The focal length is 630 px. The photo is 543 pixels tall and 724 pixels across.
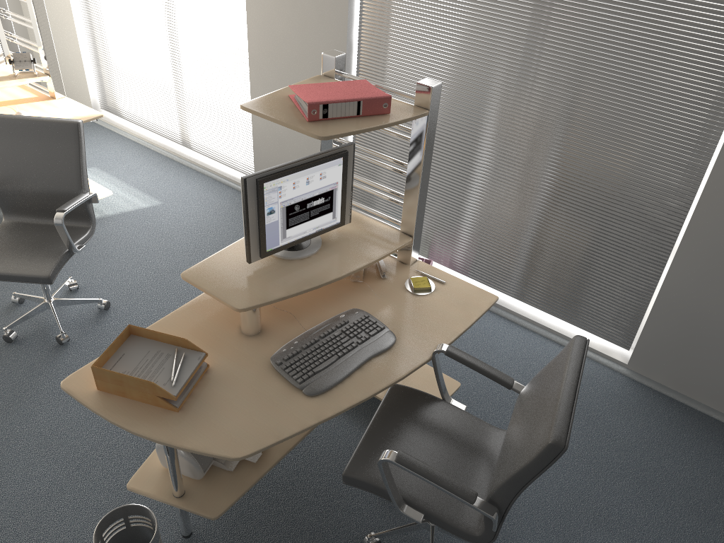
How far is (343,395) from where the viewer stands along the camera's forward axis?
7.22ft

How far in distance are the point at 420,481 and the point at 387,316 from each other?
2.21ft

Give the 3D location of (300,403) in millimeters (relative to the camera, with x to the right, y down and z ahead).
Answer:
(-211, 455, 2162)

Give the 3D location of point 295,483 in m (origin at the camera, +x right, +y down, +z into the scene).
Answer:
(-0.29, 0.93, 2.74)

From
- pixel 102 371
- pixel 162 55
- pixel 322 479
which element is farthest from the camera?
pixel 162 55

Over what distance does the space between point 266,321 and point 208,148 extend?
9.15 ft

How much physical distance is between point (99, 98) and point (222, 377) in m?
4.22

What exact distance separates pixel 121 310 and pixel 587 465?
8.55ft

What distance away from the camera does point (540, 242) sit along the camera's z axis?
346cm

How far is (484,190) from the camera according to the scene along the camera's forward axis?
3525 mm

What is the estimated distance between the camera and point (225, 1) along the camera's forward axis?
407 centimetres

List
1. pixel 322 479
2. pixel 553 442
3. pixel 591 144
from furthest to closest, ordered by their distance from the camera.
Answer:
pixel 591 144 > pixel 322 479 > pixel 553 442

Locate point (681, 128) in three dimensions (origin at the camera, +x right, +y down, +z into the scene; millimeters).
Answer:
(1406, -629, 2755)

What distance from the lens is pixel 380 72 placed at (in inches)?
141

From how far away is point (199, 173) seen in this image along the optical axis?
493 centimetres

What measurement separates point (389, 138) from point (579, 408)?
1.86 meters

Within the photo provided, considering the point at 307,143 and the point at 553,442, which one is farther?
the point at 307,143

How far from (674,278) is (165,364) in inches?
92.9

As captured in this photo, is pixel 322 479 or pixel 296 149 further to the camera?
pixel 296 149

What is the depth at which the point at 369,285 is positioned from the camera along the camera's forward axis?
271 cm

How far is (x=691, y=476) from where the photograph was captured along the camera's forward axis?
114 inches

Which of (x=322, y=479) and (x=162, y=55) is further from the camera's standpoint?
(x=162, y=55)

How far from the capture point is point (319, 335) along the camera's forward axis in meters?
2.41
